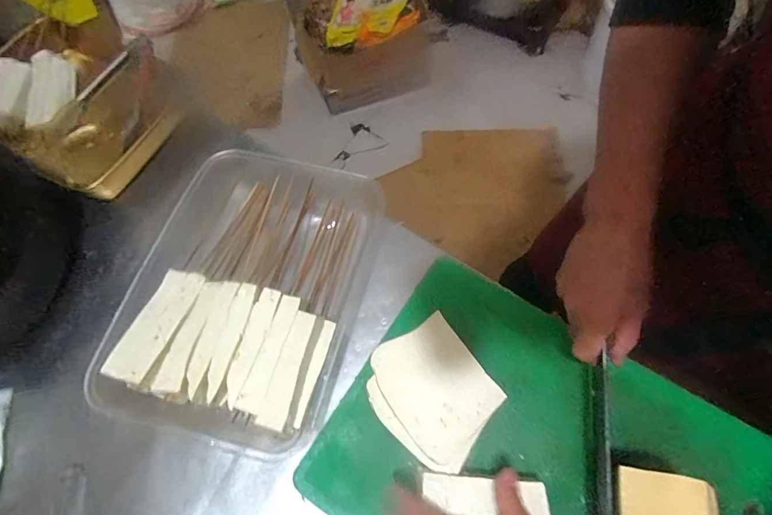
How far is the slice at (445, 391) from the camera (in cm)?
45.2
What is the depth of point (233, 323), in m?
0.494
